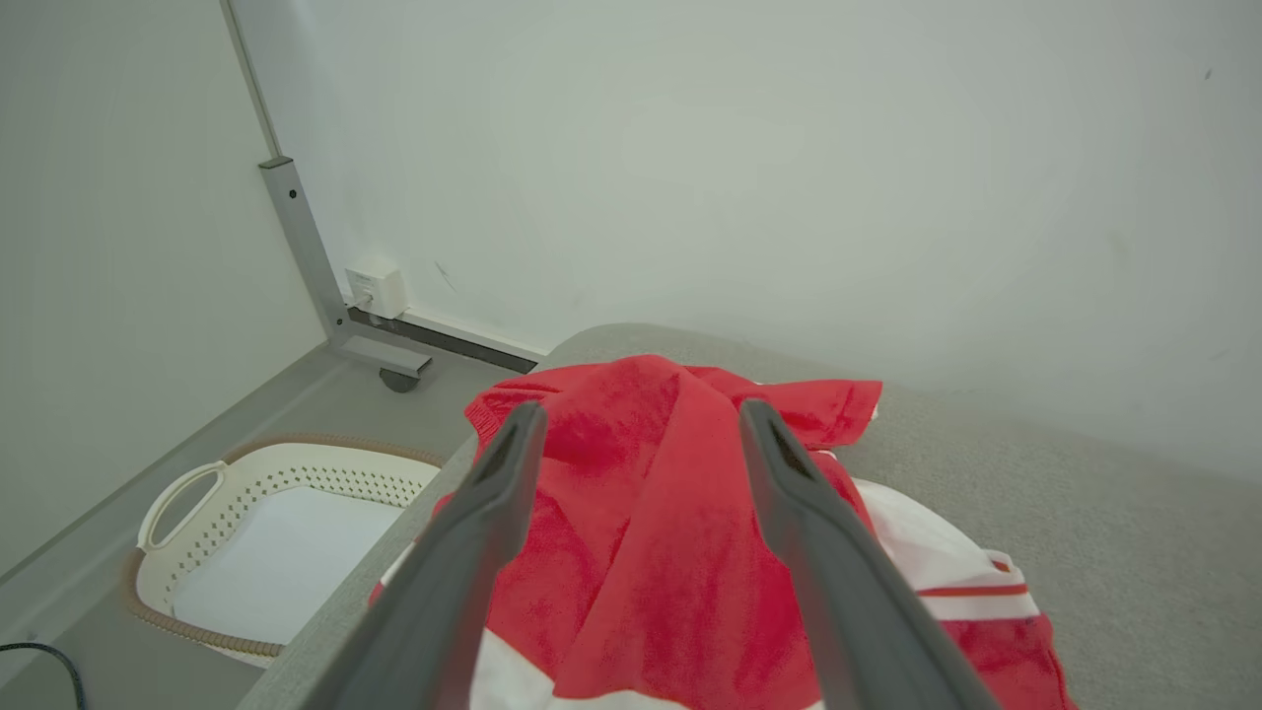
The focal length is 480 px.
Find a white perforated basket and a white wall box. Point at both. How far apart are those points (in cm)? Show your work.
White perforated basket: pixel (266, 532), depth ≈ 56.9 cm
White wall box: pixel (378, 286), depth ≈ 86.6 cm
Offset across the image ≈ 35.5 cm
Depth offset = 86.6 - 56.9 = 29.7 cm
Total distance = √(offset across the image² + depth offset²) = √(35.5² + 29.7²) = 46.3 cm
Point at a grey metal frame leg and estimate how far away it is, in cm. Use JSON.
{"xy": [305, 256], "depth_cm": 73.7}
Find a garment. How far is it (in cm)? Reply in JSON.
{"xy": [671, 513], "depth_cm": 16.8}
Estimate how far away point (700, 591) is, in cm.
16.0
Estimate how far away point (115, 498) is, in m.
0.59
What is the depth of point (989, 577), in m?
0.18
